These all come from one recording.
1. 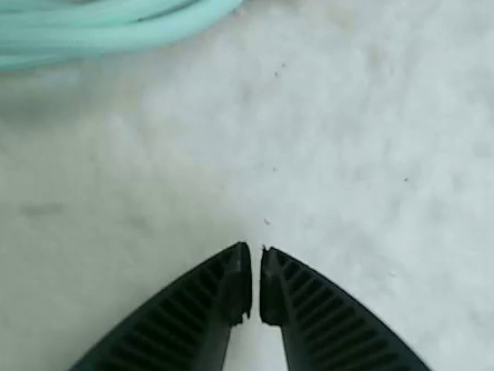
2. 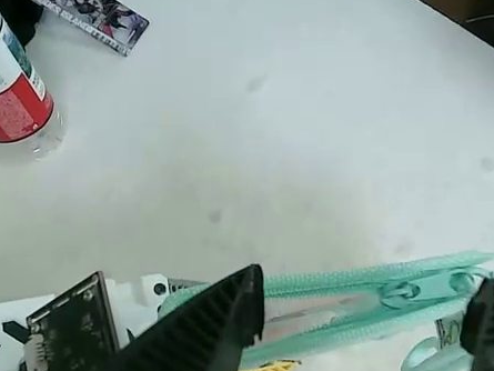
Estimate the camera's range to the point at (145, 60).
47.9cm

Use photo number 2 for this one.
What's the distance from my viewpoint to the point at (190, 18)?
50.2cm

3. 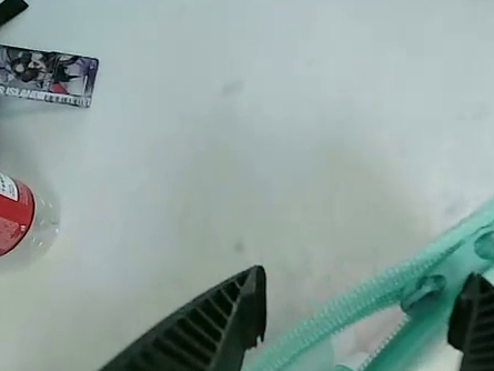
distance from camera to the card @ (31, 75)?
43.5cm

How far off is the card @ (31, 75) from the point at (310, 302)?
29.5cm

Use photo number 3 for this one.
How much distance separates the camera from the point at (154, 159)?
40.1cm

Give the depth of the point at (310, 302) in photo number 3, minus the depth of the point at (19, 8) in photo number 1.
20.3cm

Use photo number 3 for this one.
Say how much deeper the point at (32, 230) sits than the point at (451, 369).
9.2cm

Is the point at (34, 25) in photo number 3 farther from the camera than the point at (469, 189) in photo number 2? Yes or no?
Yes

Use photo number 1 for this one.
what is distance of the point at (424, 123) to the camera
13.2cm

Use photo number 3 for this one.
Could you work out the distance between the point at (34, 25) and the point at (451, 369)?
45.4cm

